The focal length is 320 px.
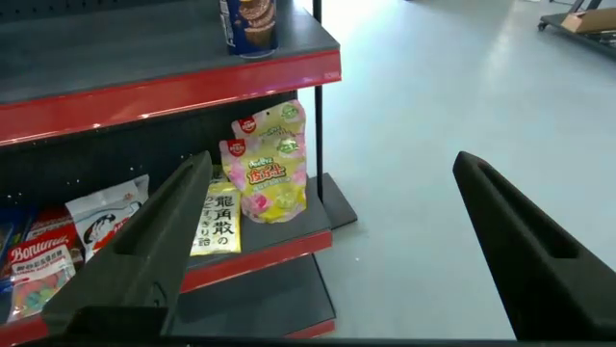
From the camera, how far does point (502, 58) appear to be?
228.1cm

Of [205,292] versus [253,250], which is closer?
[253,250]

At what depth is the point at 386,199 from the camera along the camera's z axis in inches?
56.04

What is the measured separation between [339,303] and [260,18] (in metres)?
0.990

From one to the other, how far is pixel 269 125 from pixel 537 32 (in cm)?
294.6

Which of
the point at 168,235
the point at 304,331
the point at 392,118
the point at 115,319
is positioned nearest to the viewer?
the point at 115,319

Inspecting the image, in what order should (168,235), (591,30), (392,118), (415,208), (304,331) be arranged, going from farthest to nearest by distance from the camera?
(591,30) → (392,118) → (415,208) → (304,331) → (168,235)

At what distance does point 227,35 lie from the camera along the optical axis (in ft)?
1.231

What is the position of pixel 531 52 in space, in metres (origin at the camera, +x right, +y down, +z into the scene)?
(1.674, -0.911, 2.349)

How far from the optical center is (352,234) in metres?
1.294

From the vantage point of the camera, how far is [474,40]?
245.7 centimetres

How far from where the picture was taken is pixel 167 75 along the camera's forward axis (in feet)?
1.189

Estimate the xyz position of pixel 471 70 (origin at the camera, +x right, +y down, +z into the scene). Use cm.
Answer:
(112.0, -70.9, 215.6)

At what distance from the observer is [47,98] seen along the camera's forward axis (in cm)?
33.4

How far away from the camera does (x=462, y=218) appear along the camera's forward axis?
1.358 m

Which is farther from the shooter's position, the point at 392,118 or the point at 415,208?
the point at 392,118

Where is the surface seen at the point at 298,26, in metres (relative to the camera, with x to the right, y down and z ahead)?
(-0.013, -0.209, 0.445)

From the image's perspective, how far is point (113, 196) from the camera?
0.723 m

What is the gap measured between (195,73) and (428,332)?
1.081 m

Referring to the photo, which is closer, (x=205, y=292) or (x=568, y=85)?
(x=205, y=292)

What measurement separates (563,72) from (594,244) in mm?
1463

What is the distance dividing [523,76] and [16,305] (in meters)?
2.698

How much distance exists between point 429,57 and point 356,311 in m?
1.885
